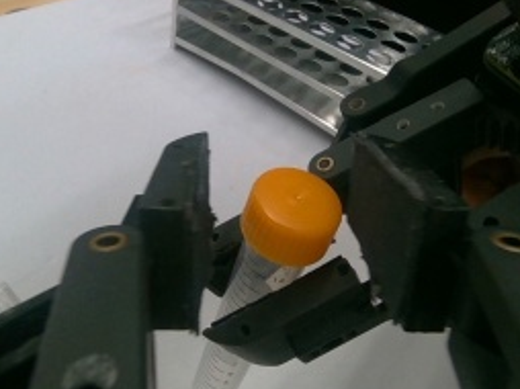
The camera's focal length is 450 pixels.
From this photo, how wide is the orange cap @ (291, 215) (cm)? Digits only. 2.0
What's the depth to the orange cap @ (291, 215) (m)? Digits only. 0.097
